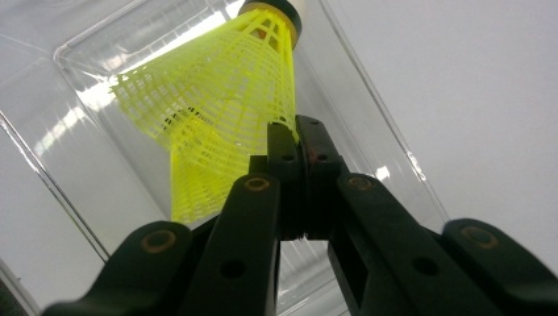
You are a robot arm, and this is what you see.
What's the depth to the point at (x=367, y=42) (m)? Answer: 0.210 m
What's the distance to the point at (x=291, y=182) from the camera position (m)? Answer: 0.085 m
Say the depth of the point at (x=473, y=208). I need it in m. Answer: 0.229 m
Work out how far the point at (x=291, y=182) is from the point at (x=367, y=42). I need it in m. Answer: 0.168 m
